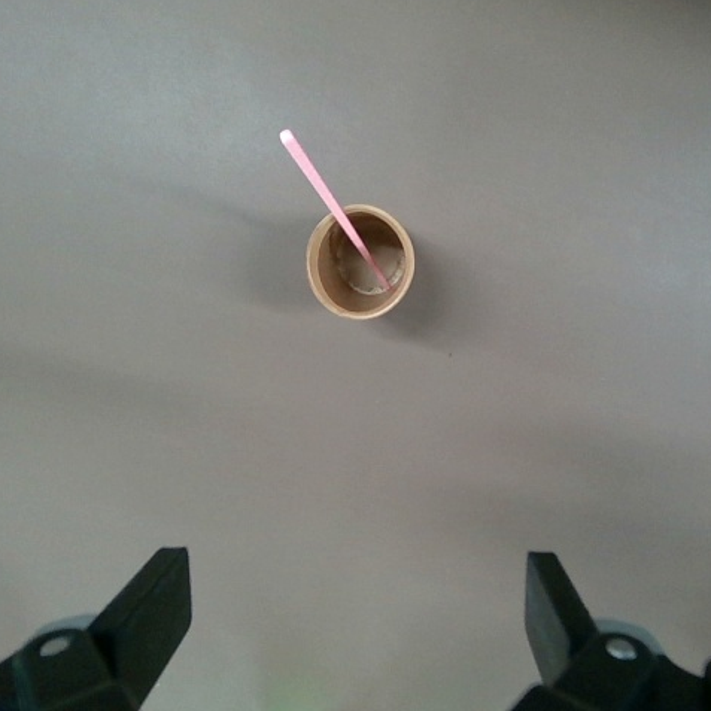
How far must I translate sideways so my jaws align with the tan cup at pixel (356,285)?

1.1 inches to the left or so.

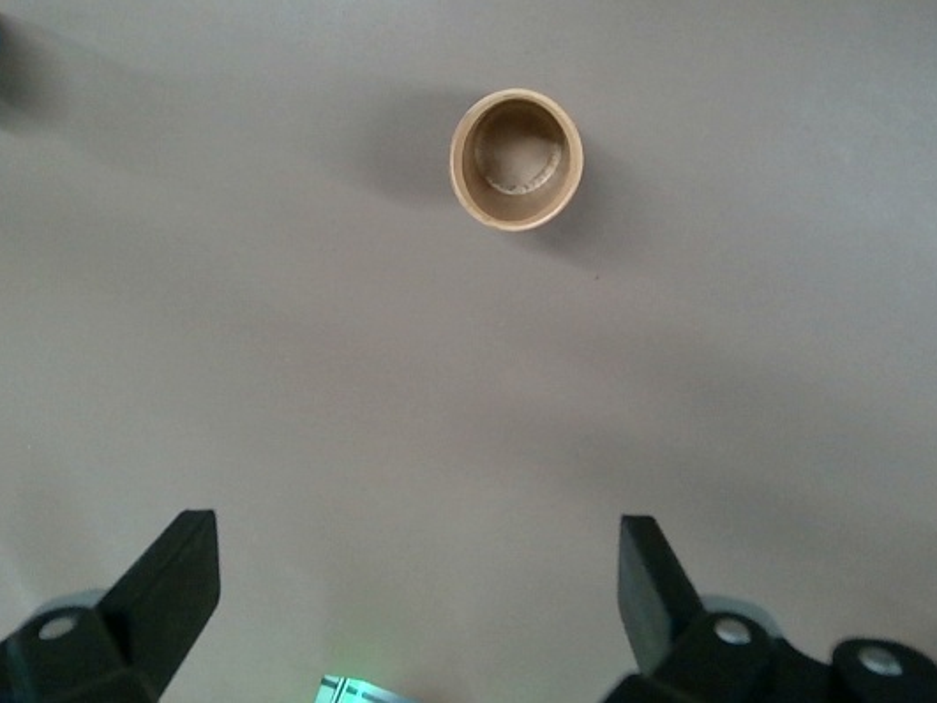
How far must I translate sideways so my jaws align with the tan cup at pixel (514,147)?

1.9 inches to the right or so.

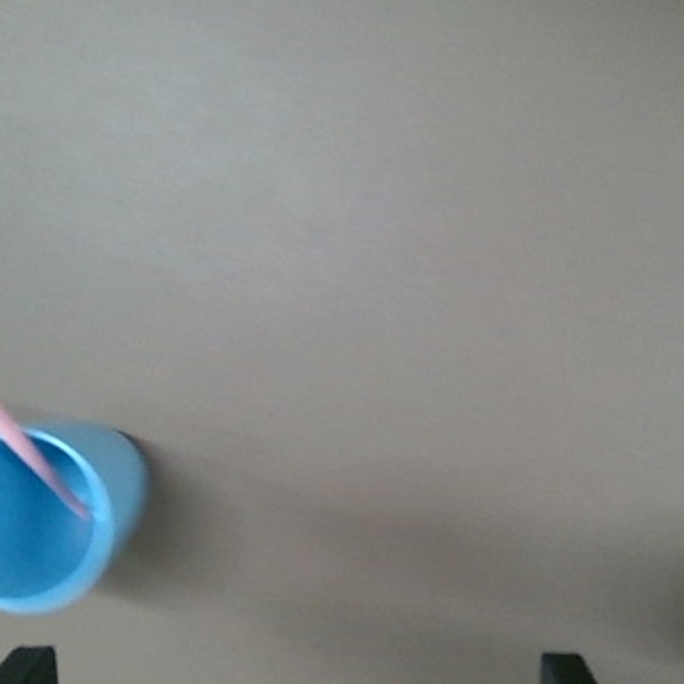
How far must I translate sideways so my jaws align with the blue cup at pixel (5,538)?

6.3 inches to the left or so.

